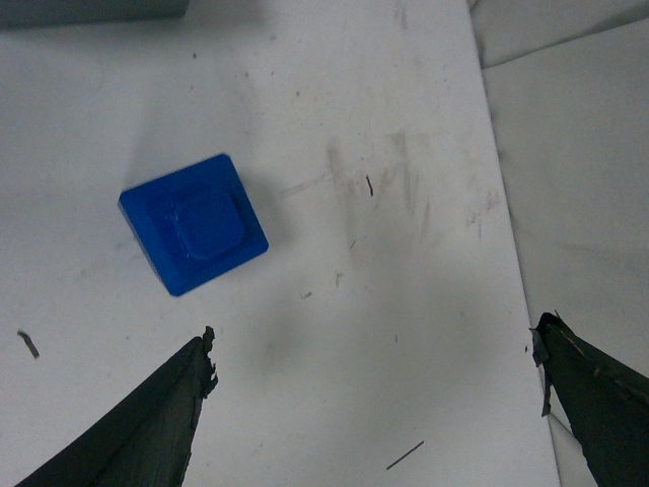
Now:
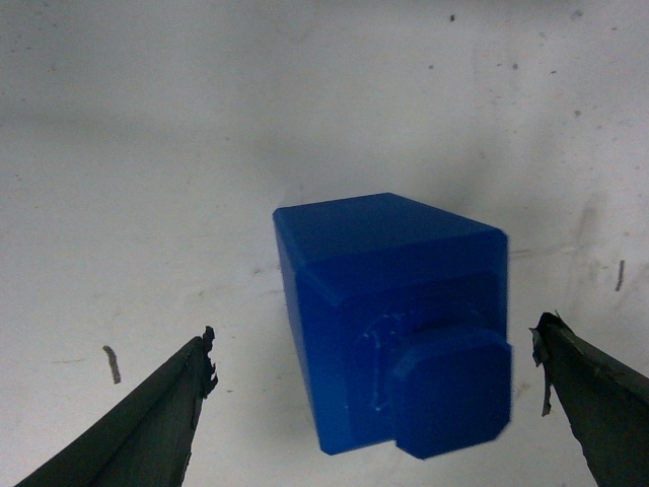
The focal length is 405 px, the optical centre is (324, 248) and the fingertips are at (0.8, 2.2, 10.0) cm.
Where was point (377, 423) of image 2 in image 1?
[191, 264]
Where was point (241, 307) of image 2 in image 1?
[116, 274]
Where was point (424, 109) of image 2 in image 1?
[197, 113]
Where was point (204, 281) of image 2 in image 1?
[82, 263]
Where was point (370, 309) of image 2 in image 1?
[163, 204]
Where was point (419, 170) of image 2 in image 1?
[208, 151]
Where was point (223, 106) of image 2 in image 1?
[58, 140]
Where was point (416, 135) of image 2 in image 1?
[198, 130]
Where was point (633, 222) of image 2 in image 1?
[362, 150]
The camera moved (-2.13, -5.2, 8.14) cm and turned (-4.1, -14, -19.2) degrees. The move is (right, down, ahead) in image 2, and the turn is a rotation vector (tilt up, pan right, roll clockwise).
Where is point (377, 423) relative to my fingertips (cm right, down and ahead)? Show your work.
In image 1: (191, 264)
Lens distortion: small
With the camera's turn undone = (191, 264) rotated by (4.1, 14, 19.2) degrees = (299, 209)
Parallax in y = 209 - 423 = -214 px
Pixels from centre = 209 - 248 = -39 px
Depth = (focal length * move down - pixels from centre * move ahead) / parallax = (405 * (-5.2) - (-39) * 8.14) / (-214) = (-2106 - (-317.46)) / (-214) = -1788.54 / (-214) = 8.4 cm
Right of the camera = (x - centre x) * depth / focal length = (377 - 324) * 8.4 / 405 = 1.1 cm
Down from the camera = (y - centre y) * depth / focal length = (423 - 248) * 8.4 / 405 = 3.6 cm
Offset = (right, down, depth) - fingertips = (1.1, 3.6, 8.4) - (0.8, 2.2, 10.0) = (0.3, 1.4, -1.6) cm
Would closing now pinch that exact spot? yes
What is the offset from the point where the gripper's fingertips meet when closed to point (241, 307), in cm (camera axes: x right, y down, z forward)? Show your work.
In image 1: (116, 274)
Lens distortion: small
With the camera's turn undone = (116, 274) rotated by (4.1, 14, 19.2) degrees = (234, 196)
Parallax in y = 196 - 307 = -111 px
Pixels from centre = 196 - 248 = -52 px
Depth = (focal length * move down - pixels from centre * move ahead) / parallax = (405 * (-5.2) - (-52) * 8.14) / (-111) = (-2106 - (-423.28)) / (-111) = -1682.72 / (-111) = 15.2 cm
Right of the camera = (x - centre x) * depth / focal length = (241 - 324) * 15.2 / 405 = -3.1 cm
Down from the camera = (y - centre y) * depth / focal length = (307 - 248) * 15.2 / 405 = 2.2 cm
Offset = (right, down, depth) - fingertips = (-3.1, 2.2, 15.2) - (0.8, 2.2, 10.0) = (-3.9, 0.0, 5.2) cm
Would closing now pinch that exact spot? no
